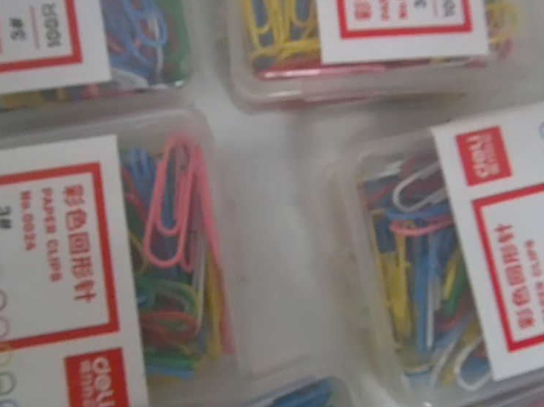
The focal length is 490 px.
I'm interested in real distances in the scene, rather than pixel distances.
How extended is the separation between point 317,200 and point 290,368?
0.037 meters

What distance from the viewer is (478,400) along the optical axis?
0.327 ft

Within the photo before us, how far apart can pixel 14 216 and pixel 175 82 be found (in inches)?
1.45

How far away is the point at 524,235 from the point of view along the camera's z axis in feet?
0.321

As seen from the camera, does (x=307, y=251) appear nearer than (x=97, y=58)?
No

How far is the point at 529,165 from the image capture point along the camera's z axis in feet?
0.328

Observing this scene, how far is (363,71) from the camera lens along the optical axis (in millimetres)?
99

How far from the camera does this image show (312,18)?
0.327 feet

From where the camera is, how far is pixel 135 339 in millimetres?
82

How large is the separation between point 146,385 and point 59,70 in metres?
0.054

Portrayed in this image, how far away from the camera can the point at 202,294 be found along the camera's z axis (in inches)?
3.47

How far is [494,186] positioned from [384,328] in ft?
0.112

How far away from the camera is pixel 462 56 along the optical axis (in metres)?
0.102

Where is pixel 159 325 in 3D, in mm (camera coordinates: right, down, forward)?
(-20, 20, 84)

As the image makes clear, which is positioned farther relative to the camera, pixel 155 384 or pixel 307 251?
pixel 307 251

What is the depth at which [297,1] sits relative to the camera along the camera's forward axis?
101 millimetres

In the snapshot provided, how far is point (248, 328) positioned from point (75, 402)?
42 millimetres

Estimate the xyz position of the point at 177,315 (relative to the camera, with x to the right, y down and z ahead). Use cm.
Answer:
(-1.7, 1.9, 8.6)

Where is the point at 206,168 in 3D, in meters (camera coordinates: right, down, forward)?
(-0.013, -0.006, 0.092)

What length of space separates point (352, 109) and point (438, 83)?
0.023m
